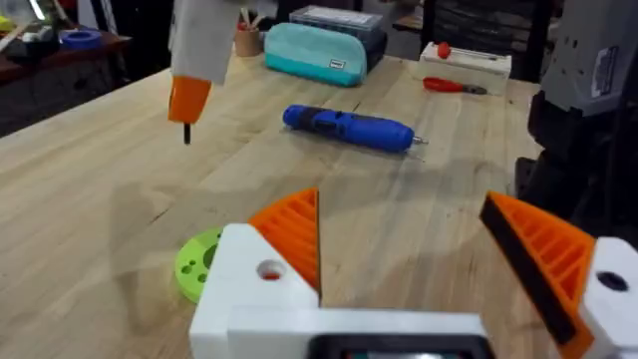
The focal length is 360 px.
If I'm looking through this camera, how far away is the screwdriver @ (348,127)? Approximately 55.2 centimeters.
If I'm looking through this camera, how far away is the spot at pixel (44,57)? Approximately 131.3 centimeters.
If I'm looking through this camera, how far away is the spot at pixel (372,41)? Approximately 82.6 centimeters.
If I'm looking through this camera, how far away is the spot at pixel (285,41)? Approximately 77.8 centimeters.
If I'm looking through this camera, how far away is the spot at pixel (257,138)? Approximately 57.2 centimeters.
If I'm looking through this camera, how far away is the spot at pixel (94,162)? Approximately 49.7 centimeters.
